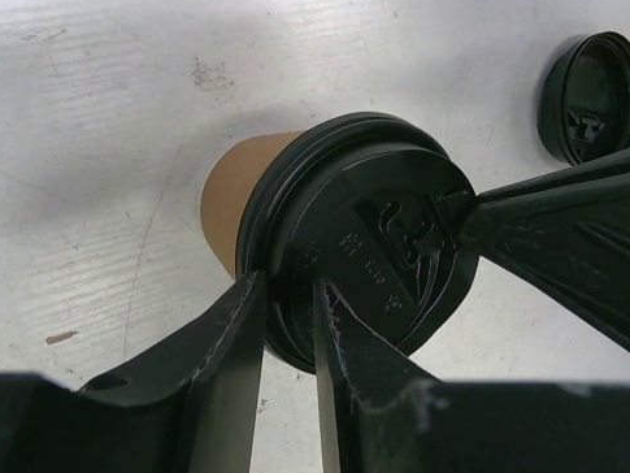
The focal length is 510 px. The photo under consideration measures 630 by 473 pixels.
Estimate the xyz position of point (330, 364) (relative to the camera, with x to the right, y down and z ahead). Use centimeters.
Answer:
(0.3, 2.1, 8.5)

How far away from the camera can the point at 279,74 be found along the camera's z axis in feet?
0.781

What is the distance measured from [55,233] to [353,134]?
5.16 inches

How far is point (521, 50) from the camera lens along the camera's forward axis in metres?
0.316

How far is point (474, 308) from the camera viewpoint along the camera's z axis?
352 millimetres

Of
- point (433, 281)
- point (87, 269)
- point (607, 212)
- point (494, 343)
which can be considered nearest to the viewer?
point (607, 212)

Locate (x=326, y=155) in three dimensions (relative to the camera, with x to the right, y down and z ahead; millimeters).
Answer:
(3, -24, 150)

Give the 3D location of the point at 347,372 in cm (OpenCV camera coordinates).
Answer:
(0.5, 2.1, 7.9)

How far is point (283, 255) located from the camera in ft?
0.473

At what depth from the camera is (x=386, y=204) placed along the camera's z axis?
0.514 ft

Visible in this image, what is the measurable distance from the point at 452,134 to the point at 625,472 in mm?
290

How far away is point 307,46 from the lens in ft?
0.793

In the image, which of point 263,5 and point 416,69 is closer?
point 263,5

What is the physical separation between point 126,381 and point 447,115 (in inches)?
10.40

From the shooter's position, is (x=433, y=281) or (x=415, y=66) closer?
(x=433, y=281)

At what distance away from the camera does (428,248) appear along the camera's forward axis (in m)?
0.170

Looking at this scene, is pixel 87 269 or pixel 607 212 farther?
pixel 87 269

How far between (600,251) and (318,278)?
0.083 metres

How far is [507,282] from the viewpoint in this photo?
0.365 meters

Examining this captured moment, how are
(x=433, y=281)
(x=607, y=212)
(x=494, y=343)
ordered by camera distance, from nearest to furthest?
(x=607, y=212)
(x=433, y=281)
(x=494, y=343)

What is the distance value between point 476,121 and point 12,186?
0.820 ft

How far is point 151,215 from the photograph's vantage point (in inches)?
8.79

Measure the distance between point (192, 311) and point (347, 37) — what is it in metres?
0.154
